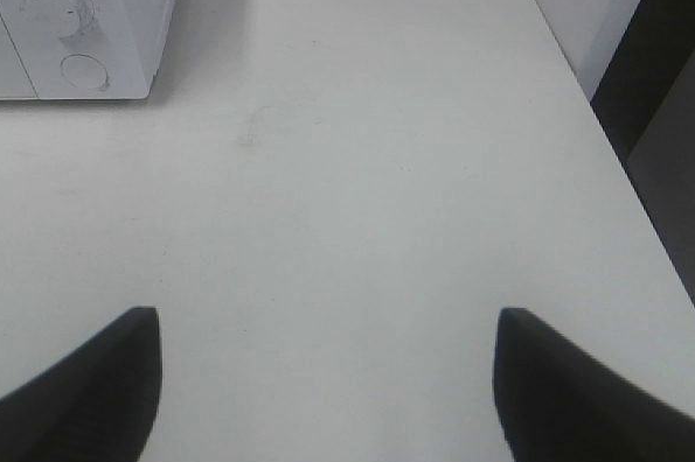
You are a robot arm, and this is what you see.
[request] How far must the end effector travel sideways and vertically to aim directly at the microwave at pixel column 75, row 8, in millimetres?
[reply] 176 left, 48 up
[request] if the hand moves 700 mm straight ahead, does it still fall short of the microwave at pixel column 75, row 8
Answer yes or no.
[reply] No
